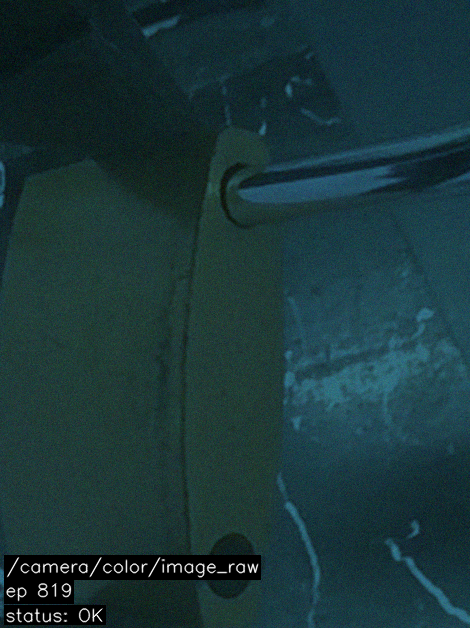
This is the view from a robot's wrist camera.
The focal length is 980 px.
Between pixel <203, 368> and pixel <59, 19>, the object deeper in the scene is pixel <203, 368>.
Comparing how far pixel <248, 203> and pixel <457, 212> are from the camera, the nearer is pixel <248, 203>.
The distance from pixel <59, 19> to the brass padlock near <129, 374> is 4.7 centimetres.
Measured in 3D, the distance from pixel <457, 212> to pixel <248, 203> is 14.5 centimetres.
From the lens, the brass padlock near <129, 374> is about 12.6 centimetres away.
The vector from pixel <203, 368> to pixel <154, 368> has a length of 0.6 centimetres.
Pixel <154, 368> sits 12.4 centimetres from the camera.
